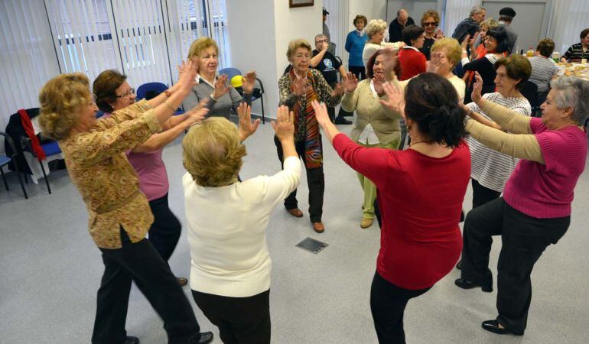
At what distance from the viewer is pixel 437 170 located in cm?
154

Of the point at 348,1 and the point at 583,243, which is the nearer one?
the point at 583,243

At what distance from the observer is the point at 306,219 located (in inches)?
147

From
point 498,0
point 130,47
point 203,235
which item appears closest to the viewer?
point 203,235

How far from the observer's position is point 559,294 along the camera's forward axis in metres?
2.73

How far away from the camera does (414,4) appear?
893cm

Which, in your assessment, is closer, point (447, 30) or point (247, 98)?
point (247, 98)

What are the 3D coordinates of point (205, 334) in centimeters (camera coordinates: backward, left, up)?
(-242, 50, -92)

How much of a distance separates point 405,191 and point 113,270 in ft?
4.81

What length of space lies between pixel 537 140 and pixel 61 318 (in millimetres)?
2815

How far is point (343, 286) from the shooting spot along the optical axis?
285 cm

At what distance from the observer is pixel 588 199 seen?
4.02 meters

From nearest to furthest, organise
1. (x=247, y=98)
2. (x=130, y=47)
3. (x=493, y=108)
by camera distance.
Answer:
(x=493, y=108)
(x=247, y=98)
(x=130, y=47)

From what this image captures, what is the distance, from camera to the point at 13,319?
267 centimetres

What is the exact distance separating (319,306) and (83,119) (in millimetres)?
1740

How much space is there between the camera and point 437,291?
2771mm

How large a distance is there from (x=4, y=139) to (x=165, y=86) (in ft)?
6.55

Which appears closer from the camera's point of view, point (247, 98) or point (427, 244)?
point (427, 244)

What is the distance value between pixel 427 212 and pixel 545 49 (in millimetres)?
4410

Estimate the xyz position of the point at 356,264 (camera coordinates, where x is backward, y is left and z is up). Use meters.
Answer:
(-3.09, -0.45, -0.67)

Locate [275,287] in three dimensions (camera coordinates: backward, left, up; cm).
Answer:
(-286, 13, -78)

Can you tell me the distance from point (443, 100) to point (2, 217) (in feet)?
13.6

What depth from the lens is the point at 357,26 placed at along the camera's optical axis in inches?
276
